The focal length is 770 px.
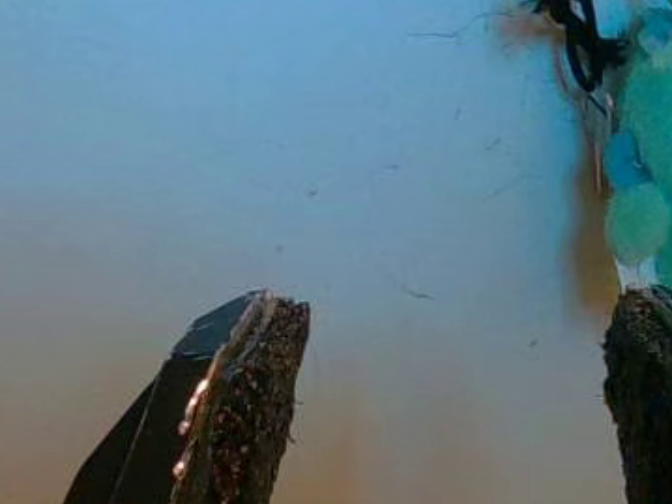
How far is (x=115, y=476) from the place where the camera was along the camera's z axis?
75mm

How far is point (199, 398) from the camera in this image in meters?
0.082

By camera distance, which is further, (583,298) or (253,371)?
(583,298)

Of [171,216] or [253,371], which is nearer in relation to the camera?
[253,371]

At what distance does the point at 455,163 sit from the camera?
215mm

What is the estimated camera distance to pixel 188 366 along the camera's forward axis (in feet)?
0.282

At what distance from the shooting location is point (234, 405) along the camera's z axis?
0.282 feet

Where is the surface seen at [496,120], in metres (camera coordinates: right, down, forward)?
(0.046, -0.038, 0.215)

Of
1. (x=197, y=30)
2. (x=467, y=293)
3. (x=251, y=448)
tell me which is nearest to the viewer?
(x=251, y=448)

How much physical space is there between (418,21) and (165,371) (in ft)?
0.476

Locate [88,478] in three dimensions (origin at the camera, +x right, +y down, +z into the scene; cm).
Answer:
(-2.4, 2.2, 7.7)

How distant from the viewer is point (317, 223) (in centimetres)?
20.8

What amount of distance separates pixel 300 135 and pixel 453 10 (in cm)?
5.5

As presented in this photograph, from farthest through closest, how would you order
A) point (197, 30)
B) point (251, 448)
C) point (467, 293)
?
point (467, 293)
point (197, 30)
point (251, 448)

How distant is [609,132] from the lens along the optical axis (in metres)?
0.210

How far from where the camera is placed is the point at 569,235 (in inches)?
9.06

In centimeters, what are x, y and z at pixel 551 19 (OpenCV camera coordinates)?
(6.1, -6.6, 21.1)

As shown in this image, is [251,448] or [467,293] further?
[467,293]

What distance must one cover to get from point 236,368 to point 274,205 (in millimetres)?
120

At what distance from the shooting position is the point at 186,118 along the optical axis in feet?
0.632

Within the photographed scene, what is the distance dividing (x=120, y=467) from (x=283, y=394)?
0.113 feet

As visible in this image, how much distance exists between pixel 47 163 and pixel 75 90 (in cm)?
1.9

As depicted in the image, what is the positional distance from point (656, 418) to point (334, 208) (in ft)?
0.428
